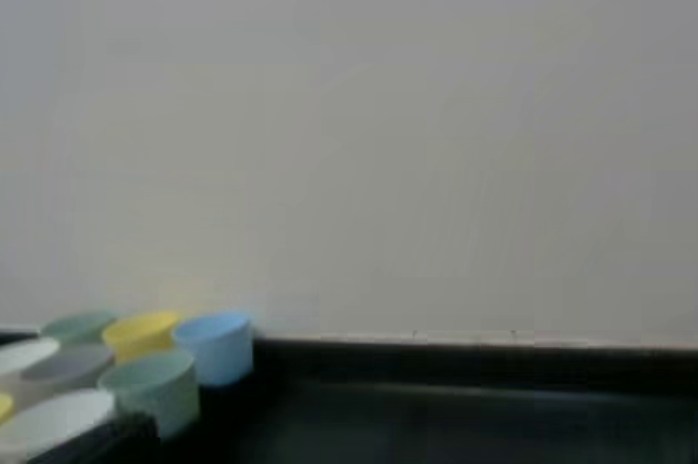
Operator: Is the white cup at (65, 416) within a radius of 30 inches around the gripper fingertips? (yes/no)
Robot: Yes.
